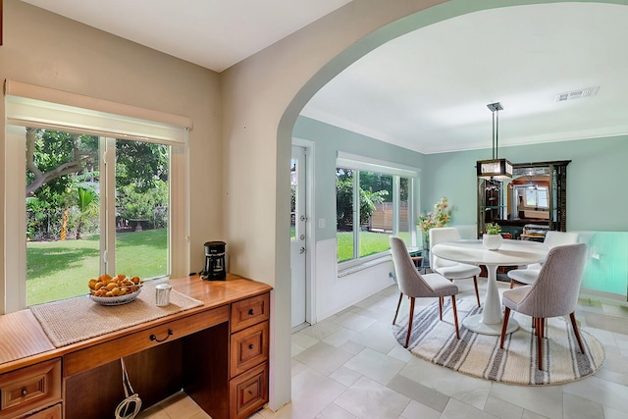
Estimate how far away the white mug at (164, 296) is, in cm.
160.5
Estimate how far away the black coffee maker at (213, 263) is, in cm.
206.6
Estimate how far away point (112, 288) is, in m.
1.61
